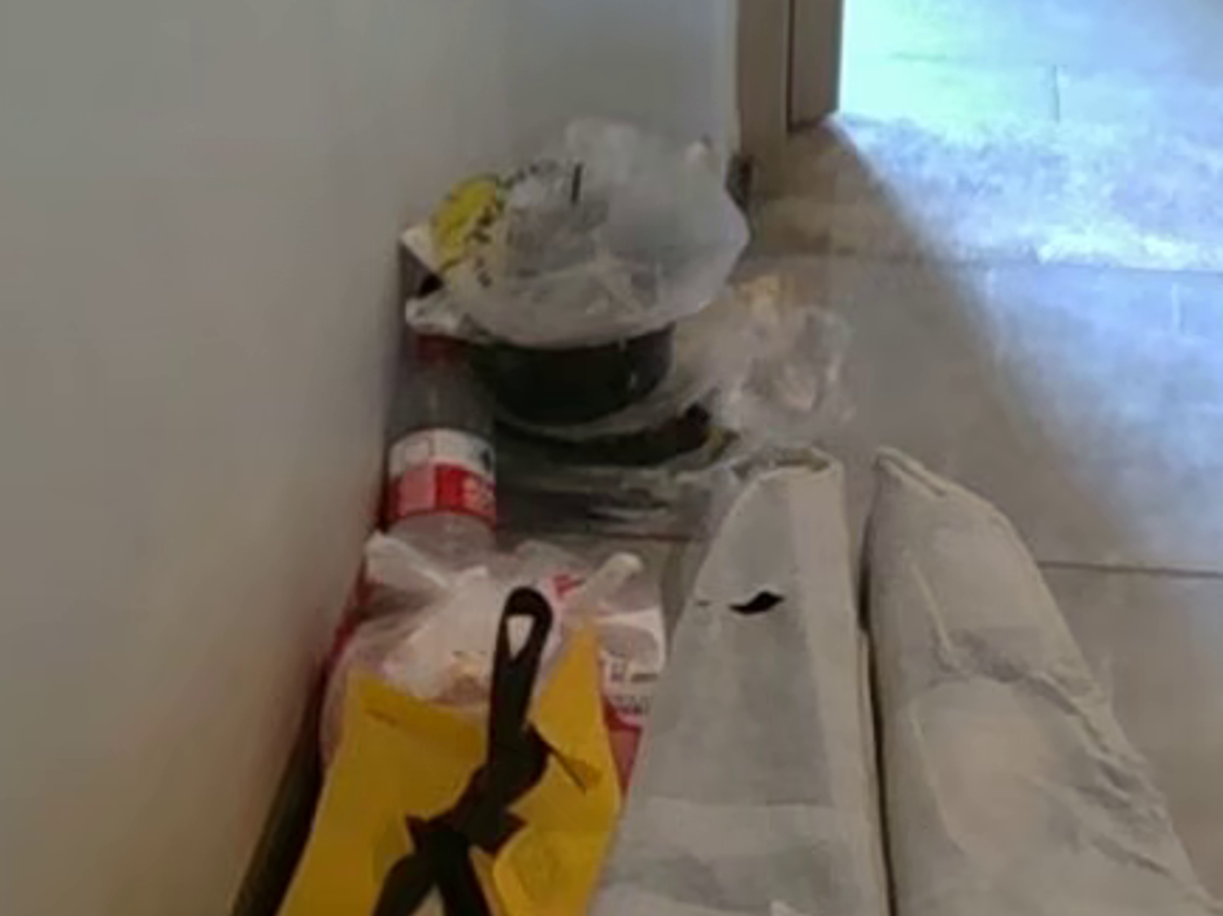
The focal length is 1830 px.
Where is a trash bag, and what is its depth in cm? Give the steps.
Position in the image: (581, 249)
Edges: (415, 235), (748, 235)
Size in pixels = 748 − 415 = 333 px
Actual size ≈ 21.0 cm
Depth = focal length × actual size ÷ size in pixels = 1830 × 21.0 ÷ 333 = 115.4 cm
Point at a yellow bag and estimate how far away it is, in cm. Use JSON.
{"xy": [469, 804], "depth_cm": 71.8}
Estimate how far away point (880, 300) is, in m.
1.443
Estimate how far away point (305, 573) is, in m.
1.003
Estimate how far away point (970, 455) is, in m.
1.304
